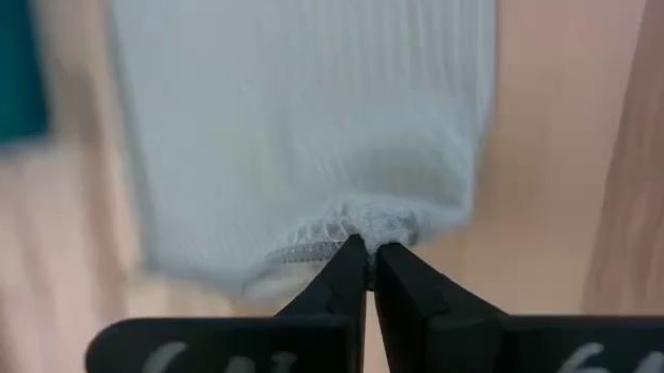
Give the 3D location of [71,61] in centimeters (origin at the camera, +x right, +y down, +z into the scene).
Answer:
(-16.4, -7.8, 21.5)

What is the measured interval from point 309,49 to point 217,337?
0.440 feet

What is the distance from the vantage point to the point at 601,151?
0.112m

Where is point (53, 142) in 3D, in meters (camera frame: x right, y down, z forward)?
(-0.195, -0.031, 0.239)

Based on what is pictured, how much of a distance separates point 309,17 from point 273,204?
8.7 cm

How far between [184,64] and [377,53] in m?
0.104

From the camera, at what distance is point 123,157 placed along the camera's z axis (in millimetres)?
212

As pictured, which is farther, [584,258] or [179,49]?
[179,49]

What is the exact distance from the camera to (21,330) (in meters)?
0.321

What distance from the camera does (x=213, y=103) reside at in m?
0.174

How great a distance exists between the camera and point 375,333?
16.2cm

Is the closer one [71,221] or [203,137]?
[203,137]

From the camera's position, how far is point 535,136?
11.9cm

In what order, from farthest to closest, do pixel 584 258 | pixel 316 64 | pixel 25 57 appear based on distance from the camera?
pixel 25 57 → pixel 316 64 → pixel 584 258

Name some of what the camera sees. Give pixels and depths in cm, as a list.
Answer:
- pale grey-blue towel [310, 122]: 15.3 cm

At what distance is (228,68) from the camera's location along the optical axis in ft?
0.545

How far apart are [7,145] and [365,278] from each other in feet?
0.857

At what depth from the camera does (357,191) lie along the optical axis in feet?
0.493
